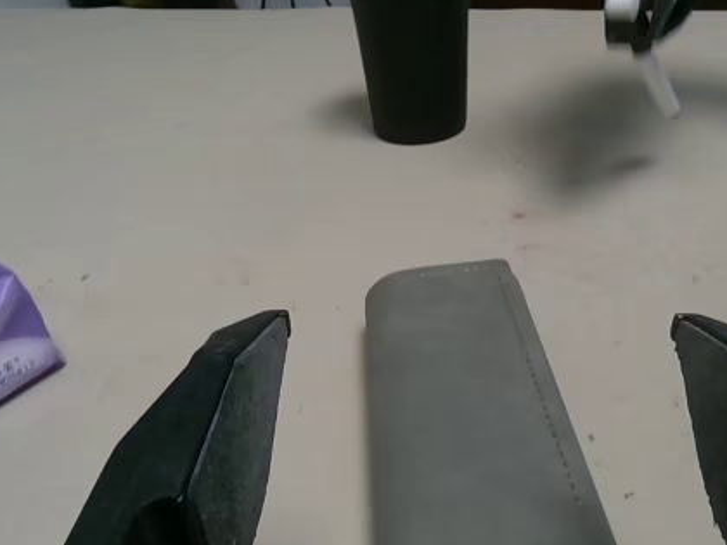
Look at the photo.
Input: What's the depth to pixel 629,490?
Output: approximately 190 mm
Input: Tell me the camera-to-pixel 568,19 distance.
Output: approximately 616 mm
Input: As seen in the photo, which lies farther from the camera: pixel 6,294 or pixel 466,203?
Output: pixel 466,203
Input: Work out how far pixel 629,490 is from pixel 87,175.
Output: approximately 370 mm
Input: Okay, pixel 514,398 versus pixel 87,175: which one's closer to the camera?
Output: pixel 514,398
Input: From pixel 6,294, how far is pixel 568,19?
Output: approximately 545 mm
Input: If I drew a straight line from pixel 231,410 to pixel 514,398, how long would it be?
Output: approximately 116 mm
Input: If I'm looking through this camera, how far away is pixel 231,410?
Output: approximately 94 mm
